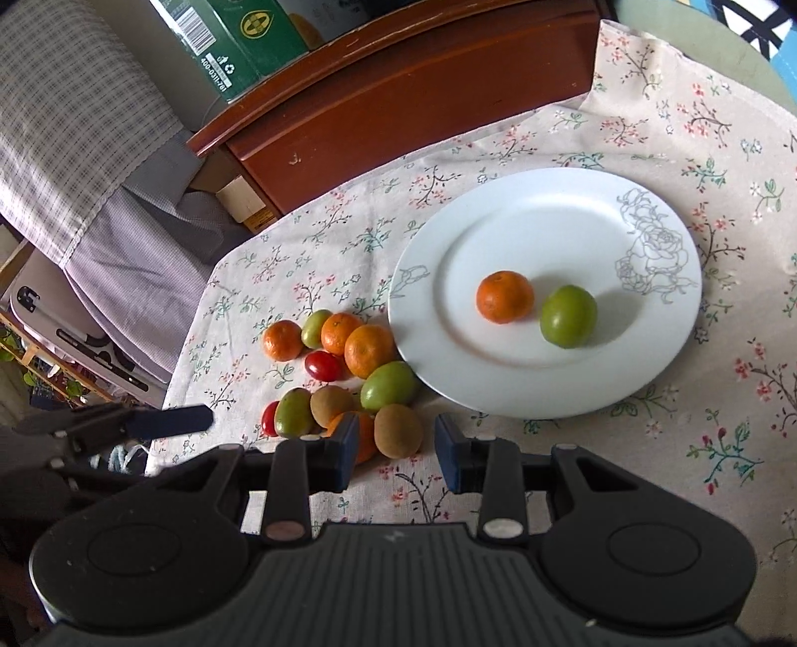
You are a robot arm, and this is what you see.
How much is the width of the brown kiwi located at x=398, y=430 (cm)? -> Approx. 2.6 cm
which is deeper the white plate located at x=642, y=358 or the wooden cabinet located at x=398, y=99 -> The wooden cabinet
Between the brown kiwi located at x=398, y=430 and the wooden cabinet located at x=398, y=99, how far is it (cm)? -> Approx. 31.4 cm
